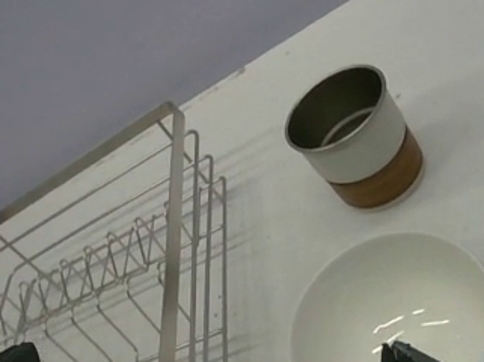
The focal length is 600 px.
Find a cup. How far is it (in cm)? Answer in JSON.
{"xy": [356, 136], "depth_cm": 38.4}
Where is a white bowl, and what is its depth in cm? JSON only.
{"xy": [416, 290], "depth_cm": 36.7}
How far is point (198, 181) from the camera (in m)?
0.572
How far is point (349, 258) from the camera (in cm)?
36.0
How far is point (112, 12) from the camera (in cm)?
67.4
